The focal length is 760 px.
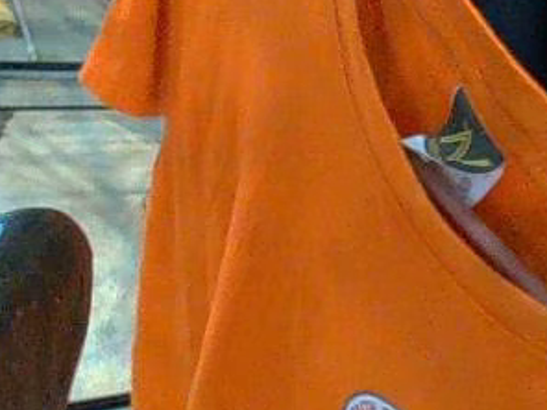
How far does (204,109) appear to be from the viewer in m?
0.397

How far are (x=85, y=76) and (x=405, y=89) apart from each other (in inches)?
10.49

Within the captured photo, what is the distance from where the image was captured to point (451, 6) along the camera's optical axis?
21.8 centimetres

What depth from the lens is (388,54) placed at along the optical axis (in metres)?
0.248

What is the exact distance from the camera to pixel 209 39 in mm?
373

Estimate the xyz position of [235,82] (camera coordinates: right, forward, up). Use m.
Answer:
(-0.018, 0.352, 0.058)

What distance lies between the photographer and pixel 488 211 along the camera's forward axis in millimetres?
209

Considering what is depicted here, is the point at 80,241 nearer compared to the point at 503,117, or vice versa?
the point at 80,241

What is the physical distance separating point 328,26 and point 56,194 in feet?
3.137

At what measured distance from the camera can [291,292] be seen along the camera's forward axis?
34.2 cm

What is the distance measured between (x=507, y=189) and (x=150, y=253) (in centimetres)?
35.5

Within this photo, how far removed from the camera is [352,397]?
314mm

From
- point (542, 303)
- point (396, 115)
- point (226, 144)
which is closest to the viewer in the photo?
point (542, 303)

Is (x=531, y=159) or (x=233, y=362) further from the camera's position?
(x=233, y=362)

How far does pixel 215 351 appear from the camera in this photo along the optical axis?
0.394 m

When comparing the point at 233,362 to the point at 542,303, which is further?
the point at 233,362

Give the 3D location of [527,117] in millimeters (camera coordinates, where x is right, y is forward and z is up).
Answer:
(66, 192, 23)

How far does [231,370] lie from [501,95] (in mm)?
242

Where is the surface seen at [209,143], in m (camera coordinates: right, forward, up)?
(-0.034, 0.399, 0.033)

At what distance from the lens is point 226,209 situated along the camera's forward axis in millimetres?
399

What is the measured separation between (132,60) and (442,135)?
25.6 cm

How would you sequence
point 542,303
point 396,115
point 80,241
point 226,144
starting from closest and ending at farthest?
1. point 80,241
2. point 542,303
3. point 396,115
4. point 226,144

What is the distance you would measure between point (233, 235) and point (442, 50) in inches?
6.54
